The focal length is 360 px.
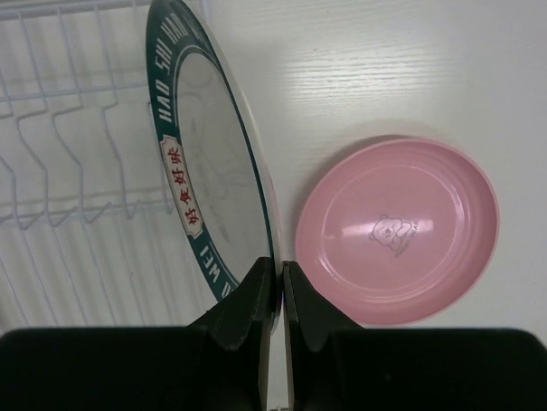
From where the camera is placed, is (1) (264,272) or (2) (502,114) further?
(2) (502,114)

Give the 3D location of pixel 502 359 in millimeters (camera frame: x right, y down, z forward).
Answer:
(21, 14, 31)

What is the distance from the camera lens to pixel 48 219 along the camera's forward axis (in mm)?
356

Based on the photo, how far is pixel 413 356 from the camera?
3.2 centimetres

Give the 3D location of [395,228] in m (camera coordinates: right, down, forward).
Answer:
(0.126, 0.024, 0.365)

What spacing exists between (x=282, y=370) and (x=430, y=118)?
0.327 m

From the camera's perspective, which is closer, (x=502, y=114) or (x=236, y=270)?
(x=236, y=270)

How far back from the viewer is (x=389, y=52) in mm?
309

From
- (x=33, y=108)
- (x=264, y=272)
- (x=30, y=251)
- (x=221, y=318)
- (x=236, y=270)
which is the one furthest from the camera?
(x=30, y=251)

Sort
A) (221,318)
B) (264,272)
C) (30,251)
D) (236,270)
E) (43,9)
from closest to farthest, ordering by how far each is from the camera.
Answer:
1. (221,318)
2. (264,272)
3. (236,270)
4. (43,9)
5. (30,251)

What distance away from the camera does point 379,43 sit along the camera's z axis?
30.7 cm

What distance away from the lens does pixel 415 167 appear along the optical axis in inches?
13.52

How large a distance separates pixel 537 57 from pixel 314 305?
0.352 m

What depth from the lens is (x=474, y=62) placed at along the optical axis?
1.026 ft

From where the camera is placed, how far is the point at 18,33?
303 mm

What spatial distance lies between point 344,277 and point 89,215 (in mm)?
271

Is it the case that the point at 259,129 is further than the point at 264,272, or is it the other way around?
the point at 259,129

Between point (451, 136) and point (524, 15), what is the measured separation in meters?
0.112

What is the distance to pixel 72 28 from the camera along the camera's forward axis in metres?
0.302

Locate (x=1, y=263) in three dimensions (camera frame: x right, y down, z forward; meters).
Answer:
(-0.282, 0.061, 0.369)

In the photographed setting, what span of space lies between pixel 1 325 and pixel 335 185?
0.399 m

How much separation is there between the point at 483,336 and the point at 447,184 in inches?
13.91

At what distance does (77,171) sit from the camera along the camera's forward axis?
34.2 cm
